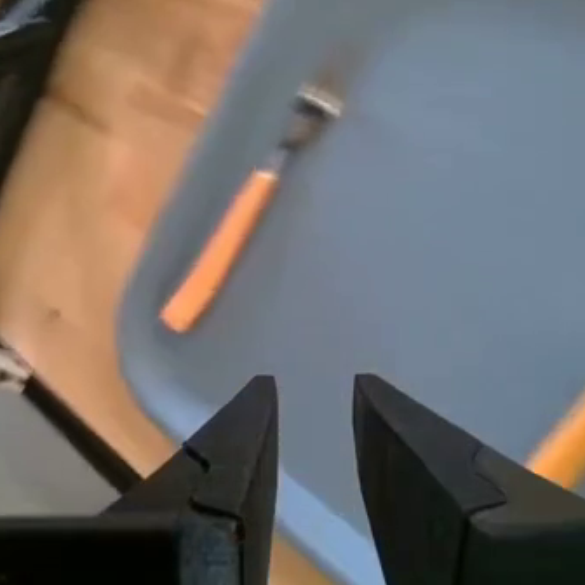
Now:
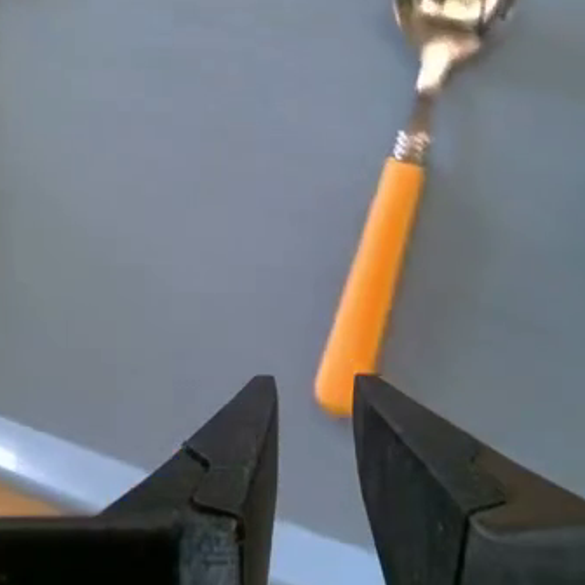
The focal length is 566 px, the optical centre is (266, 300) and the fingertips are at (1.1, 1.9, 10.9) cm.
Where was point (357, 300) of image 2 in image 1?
[558, 453]
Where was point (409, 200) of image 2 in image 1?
out of view
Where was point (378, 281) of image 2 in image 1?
[581, 444]
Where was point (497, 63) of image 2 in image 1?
out of view
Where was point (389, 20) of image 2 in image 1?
out of view
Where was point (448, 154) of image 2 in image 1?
out of view
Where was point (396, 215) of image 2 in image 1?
out of view
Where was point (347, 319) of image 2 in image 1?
[545, 462]
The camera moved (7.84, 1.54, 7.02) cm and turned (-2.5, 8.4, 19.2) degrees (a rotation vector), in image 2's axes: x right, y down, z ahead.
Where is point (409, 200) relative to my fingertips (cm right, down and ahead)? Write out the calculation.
Match in image 1: out of view, so can't triangulate
Depth by eye ~ 20.2 cm
Right of the camera = (x - centre x) * depth / focal length = (409 - 266) * 20.2 / 566 = 5.1 cm
Down from the camera = (y - centre y) * depth / focal length = (200 - 300) * 20.2 / 566 = -3.6 cm
From the fingertips = (right, down, depth) - fingertips = (5.1, -3.6, 20.2) - (1.1, 1.9, 10.9) = (4.0, -5.5, 9.3) cm
Between the fingers? no
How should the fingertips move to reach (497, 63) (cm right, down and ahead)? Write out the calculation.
Match in image 1: out of view, so can't triangulate
Depth by eye ~ 19.4 cm
Right of the camera = (x - centre x) * depth / focal length = (497 - 266) * 19.4 / 566 = 7.9 cm
Down from the camera = (y - centre y) * depth / focal length = (63 - 300) * 19.4 / 566 = -8.1 cm
From the fingertips = (right, down, depth) - fingertips = (7.9, -8.1, 19.4) - (1.1, 1.9, 10.9) = (6.8, -10.0, 8.5) cm
Between the fingers? no
